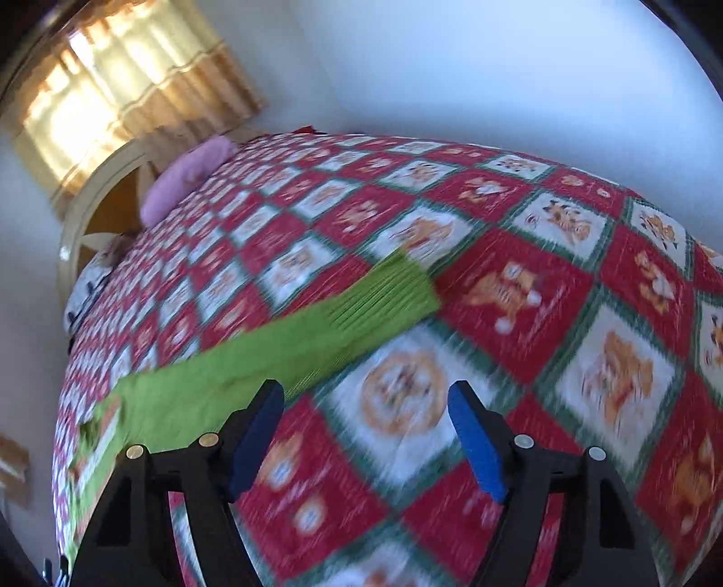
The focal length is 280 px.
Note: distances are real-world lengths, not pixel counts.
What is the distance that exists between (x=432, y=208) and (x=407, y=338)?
0.15m

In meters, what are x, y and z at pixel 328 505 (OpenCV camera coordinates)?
(-0.021, 0.111, 0.131)

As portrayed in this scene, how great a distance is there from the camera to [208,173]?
988 millimetres

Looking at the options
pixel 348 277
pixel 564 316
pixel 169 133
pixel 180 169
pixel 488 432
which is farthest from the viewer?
pixel 169 133

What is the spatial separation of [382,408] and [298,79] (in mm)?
2067

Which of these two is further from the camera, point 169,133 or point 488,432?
point 169,133

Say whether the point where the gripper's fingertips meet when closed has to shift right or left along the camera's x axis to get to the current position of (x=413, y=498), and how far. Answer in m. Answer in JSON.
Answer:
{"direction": "right", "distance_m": 0.024}

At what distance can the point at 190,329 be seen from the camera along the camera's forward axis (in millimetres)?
316

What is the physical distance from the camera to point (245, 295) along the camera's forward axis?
30.3cm

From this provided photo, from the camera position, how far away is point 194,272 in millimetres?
414

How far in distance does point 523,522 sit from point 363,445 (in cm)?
11.8

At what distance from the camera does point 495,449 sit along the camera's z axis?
2.54 inches

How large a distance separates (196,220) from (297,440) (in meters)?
0.70

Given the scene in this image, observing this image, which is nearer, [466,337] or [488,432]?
[488,432]

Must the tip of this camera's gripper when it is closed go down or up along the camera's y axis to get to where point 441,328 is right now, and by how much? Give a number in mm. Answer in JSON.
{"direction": "up", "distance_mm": 26}

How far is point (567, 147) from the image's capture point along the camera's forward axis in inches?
24.57

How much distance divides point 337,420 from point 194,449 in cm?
10.8

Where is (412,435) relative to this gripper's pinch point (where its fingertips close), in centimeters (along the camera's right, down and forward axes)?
(2.5, 3.1, 1.1)

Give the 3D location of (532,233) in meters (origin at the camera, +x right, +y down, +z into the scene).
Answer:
(0.139, -0.065, 0.195)

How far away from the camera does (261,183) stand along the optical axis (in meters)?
0.54

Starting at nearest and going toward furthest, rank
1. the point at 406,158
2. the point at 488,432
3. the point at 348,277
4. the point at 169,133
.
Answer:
the point at 488,432 < the point at 348,277 < the point at 406,158 < the point at 169,133

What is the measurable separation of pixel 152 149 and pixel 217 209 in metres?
1.21

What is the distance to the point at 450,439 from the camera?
0.13 m

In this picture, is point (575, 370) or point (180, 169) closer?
point (575, 370)

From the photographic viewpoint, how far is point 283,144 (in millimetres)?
795

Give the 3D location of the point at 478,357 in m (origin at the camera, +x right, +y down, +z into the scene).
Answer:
(0.067, 0.027, 0.153)

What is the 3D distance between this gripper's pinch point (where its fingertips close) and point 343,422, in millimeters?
46
